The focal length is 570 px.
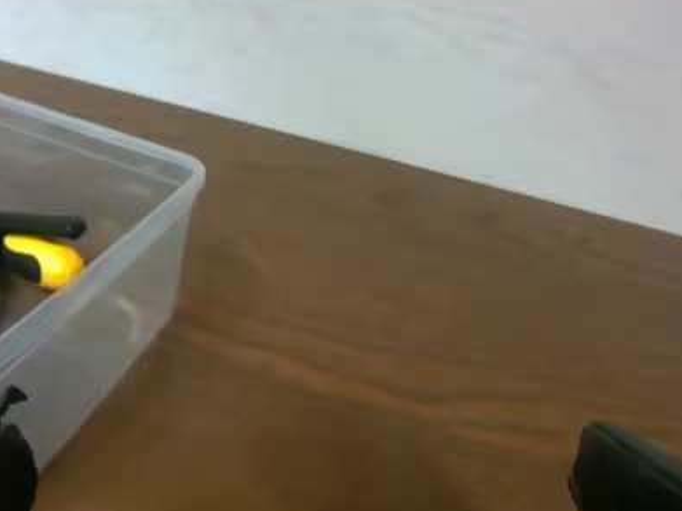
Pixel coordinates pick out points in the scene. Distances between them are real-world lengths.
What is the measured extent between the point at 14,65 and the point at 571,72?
1.887 feet

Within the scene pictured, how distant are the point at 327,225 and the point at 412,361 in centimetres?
15.5

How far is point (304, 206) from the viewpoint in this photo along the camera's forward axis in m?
0.486

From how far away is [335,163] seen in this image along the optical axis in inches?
22.52

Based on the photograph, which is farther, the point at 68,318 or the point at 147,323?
the point at 147,323

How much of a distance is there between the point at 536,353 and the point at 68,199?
313 millimetres

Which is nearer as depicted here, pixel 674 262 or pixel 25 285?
pixel 25 285

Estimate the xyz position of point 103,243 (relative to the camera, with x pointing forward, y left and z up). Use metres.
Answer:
(0.319, 0.138, 0.007)

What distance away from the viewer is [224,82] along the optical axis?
579 millimetres

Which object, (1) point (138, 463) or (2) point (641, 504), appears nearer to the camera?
(2) point (641, 504)

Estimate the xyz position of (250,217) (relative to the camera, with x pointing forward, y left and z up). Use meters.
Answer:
(0.453, 0.074, 0.031)

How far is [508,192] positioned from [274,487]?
438 millimetres

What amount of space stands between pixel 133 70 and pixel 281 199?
24.6 centimetres

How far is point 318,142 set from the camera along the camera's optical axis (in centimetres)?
60.7

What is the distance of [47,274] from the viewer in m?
0.296

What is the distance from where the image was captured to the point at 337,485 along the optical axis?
26.9 cm

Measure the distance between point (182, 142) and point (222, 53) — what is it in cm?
10.3

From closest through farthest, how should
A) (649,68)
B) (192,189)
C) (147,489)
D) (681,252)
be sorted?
(147,489), (192,189), (649,68), (681,252)

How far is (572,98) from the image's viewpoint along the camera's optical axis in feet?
1.781

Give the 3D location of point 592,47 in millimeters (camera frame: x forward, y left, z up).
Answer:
(515, -220, 182)

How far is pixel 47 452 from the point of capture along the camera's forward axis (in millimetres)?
236

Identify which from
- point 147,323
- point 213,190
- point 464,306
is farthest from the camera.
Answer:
point 213,190

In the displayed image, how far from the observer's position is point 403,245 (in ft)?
1.540
